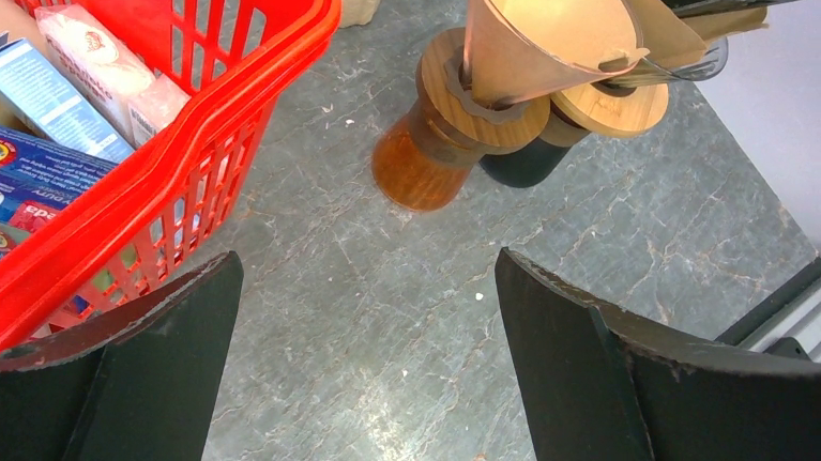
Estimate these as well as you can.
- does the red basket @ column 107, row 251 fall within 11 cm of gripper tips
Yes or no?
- Yes
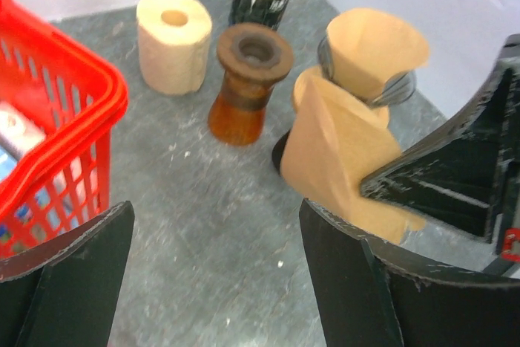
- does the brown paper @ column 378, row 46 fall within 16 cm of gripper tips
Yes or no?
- No
